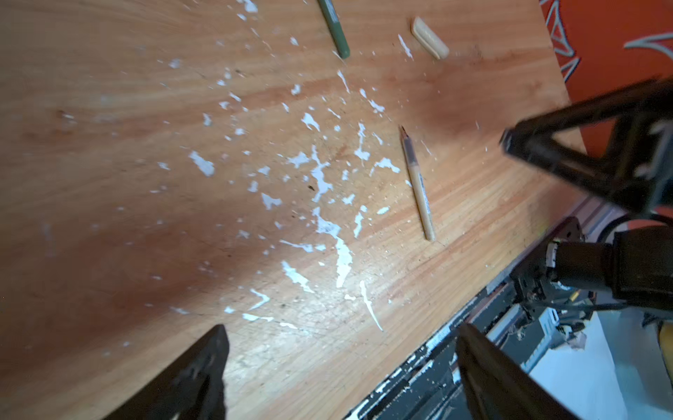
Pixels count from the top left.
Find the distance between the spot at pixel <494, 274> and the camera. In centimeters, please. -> roughly 30.7 centimeters
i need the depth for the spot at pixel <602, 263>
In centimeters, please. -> roughly 30.0 centimeters
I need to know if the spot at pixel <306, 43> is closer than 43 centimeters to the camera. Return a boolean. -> true
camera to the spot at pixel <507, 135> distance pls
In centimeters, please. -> roughly 16.9 centimeters
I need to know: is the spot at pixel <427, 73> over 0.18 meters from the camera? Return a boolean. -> true
